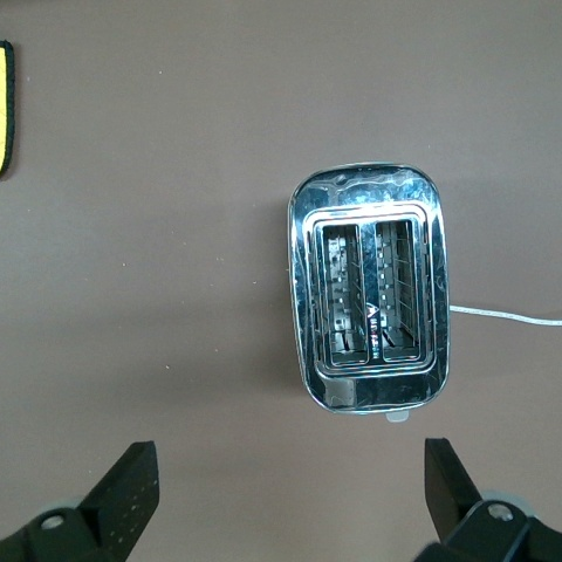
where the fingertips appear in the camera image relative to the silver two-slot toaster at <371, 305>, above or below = below
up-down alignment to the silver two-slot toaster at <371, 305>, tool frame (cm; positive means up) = 0.5
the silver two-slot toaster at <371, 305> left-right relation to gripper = right
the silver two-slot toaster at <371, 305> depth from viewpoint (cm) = 44.4
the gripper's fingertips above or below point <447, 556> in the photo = above
